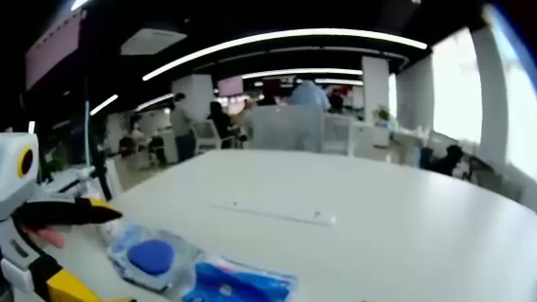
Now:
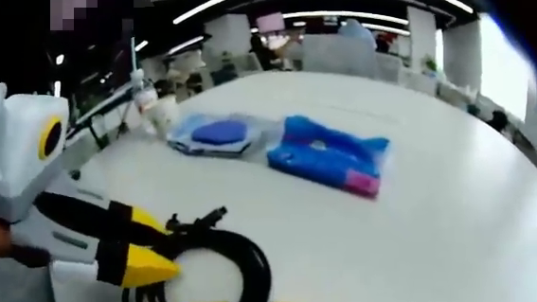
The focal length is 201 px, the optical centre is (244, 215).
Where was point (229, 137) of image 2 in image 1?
[156, 267]
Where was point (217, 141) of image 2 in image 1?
[146, 269]
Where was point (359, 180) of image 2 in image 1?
out of view
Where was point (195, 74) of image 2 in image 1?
[157, 137]
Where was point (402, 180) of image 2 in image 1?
out of view
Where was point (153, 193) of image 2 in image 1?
out of view
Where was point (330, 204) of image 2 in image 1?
out of view
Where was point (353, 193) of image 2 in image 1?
out of view
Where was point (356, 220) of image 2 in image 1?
out of view
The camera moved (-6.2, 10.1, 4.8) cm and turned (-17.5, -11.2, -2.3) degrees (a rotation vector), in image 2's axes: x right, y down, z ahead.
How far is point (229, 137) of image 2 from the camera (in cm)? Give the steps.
In image 1: (156, 267)
Lens distortion: too large to triangulate
Depth by eye ≈ 28.9 cm
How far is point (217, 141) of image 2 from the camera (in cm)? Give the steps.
In image 1: (146, 269)
Lens distortion: too large to triangulate
Depth by eye ≈ 29.2 cm
